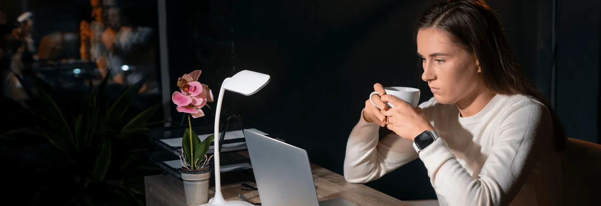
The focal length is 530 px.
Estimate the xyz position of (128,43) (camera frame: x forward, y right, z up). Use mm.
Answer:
(3258, -1062, 367)

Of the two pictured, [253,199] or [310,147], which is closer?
[253,199]

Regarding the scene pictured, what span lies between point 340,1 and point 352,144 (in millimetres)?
1374

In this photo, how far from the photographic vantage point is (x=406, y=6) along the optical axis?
3059mm

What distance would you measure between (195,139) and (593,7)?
2125mm

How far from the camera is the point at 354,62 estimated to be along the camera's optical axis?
306cm

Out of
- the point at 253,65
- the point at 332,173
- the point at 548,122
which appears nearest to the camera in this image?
the point at 548,122

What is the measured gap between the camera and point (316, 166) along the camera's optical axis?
81.2 inches

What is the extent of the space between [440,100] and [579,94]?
161 centimetres

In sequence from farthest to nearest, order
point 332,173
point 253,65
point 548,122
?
point 253,65 > point 332,173 > point 548,122

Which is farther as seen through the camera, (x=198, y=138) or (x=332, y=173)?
(x=332, y=173)

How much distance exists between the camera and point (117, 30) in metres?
3.22

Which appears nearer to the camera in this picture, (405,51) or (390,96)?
(390,96)

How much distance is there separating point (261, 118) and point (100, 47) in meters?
1.10

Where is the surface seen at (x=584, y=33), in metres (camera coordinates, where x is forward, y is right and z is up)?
(2.69, 1.45, 0.35)

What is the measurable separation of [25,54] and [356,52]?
1886 millimetres

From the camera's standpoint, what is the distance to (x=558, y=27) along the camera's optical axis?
2.82m

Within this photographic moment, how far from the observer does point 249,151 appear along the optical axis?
1475 mm

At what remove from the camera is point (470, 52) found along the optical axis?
149 centimetres

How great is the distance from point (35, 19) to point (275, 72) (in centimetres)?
140

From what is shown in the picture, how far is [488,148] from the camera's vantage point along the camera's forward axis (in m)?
1.55

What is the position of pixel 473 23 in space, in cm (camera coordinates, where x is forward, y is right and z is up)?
(147, 48, 22)

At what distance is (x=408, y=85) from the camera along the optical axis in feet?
10.5
